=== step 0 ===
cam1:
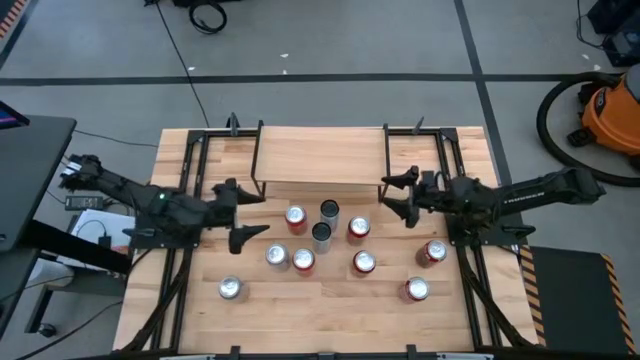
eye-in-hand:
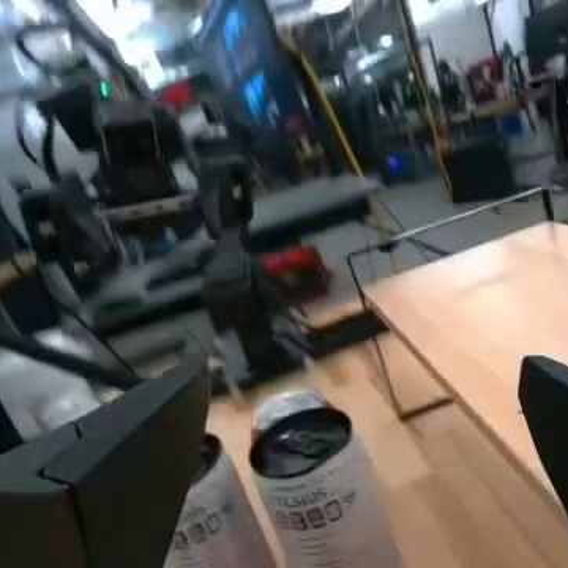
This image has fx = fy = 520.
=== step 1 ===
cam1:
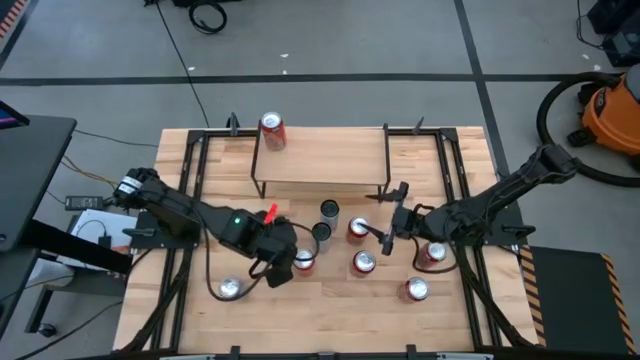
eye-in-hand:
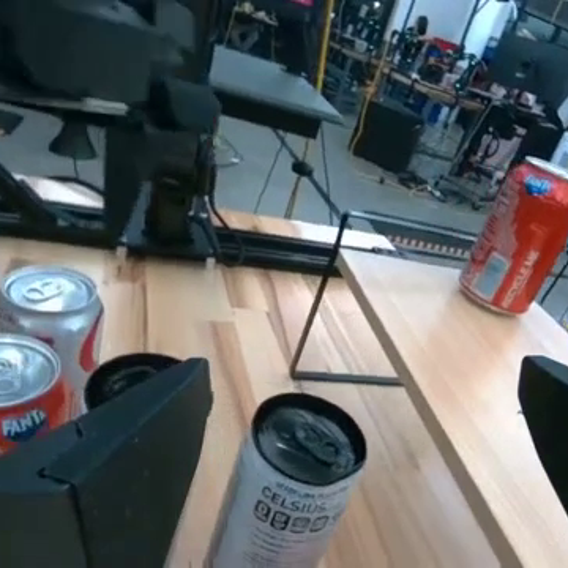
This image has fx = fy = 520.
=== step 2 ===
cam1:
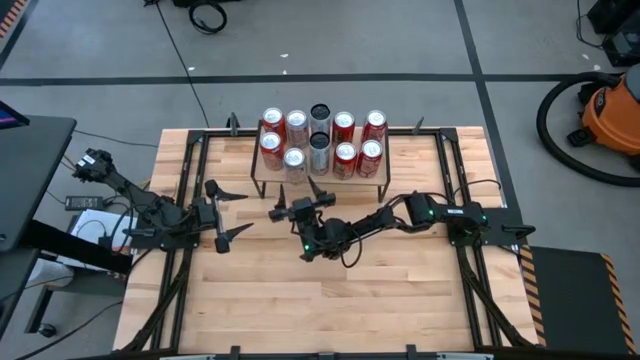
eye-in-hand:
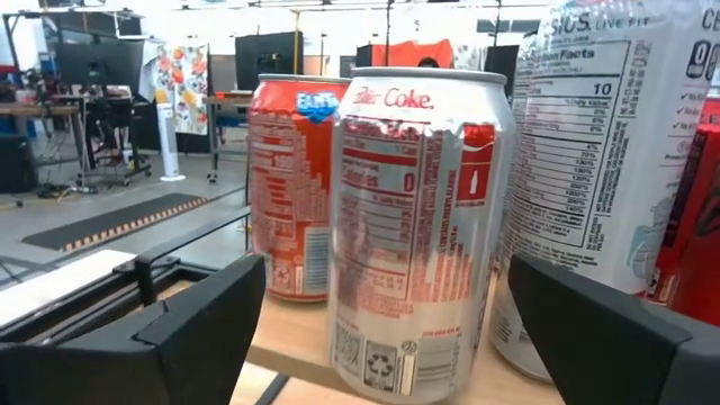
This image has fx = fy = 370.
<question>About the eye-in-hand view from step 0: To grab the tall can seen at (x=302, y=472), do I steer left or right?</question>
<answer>Left</answer>
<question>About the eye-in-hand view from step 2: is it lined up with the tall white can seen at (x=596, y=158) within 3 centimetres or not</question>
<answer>No</answer>
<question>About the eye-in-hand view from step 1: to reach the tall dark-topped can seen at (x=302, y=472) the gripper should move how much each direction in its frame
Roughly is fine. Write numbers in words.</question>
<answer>Two centimetres left; nine centimetres down; eight centimetres forward</answer>
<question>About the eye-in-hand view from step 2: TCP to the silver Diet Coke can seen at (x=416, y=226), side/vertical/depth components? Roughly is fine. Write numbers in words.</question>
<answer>One centimetre right; one centimetre up; one centimetre forward</answer>
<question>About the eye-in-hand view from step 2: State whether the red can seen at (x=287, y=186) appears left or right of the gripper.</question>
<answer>Left</answer>
